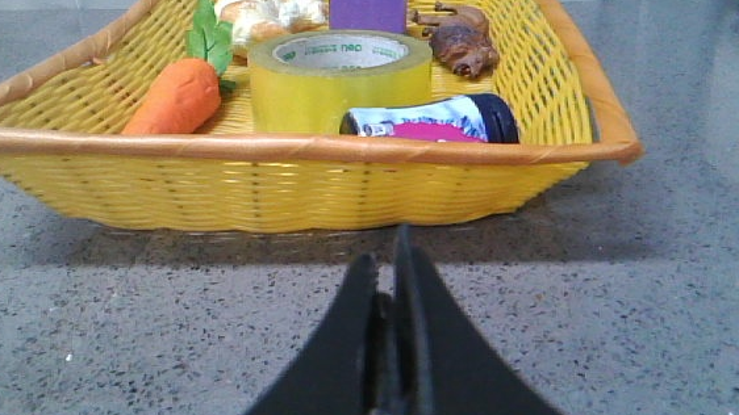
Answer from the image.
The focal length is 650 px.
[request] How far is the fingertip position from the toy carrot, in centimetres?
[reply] 29.7 centimetres
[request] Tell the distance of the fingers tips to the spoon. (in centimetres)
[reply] not found
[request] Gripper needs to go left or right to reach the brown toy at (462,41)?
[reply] right
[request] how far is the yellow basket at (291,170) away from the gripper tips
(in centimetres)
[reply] 14.9 centimetres
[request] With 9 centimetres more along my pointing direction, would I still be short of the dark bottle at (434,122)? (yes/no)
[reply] yes
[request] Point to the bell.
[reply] bell not found
